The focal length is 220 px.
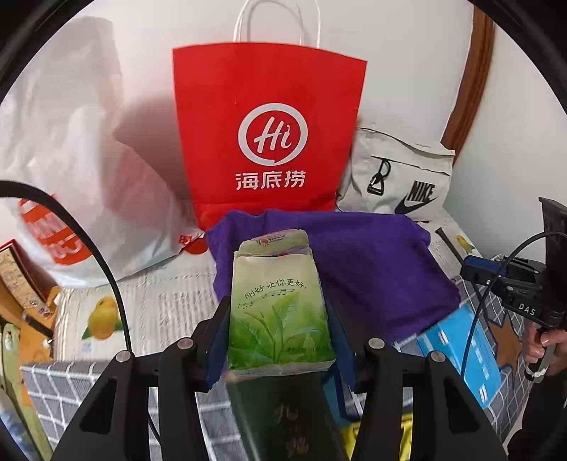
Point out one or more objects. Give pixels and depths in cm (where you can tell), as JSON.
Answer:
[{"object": "red paper bag", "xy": [266, 124], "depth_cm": 22.5}, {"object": "white plastic bag", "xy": [71, 160]}, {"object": "purple towel", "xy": [372, 266], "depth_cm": 31.5}, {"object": "green tissue pack", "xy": [278, 305], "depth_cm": 10.5}]

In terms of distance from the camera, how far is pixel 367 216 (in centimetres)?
35.5

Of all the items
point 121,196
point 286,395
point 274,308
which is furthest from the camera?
point 121,196

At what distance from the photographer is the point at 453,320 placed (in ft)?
0.661

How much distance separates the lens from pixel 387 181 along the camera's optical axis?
1.095 ft

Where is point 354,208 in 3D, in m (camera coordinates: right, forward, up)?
(0.134, 0.371, 0.068)

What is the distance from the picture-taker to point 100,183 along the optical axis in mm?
138

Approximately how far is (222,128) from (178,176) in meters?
0.175

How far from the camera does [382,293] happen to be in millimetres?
283

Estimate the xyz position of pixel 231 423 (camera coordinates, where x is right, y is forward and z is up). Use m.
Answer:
(-0.048, 0.161, -0.177)

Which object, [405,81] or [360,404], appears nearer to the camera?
[360,404]

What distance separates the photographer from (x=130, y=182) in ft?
0.606

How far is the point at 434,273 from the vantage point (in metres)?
0.292

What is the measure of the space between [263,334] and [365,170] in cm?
33.1

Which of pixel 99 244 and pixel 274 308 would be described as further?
pixel 99 244

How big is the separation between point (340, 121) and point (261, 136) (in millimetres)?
104

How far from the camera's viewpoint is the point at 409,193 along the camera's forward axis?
1.136 ft

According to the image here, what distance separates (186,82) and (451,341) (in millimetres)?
423
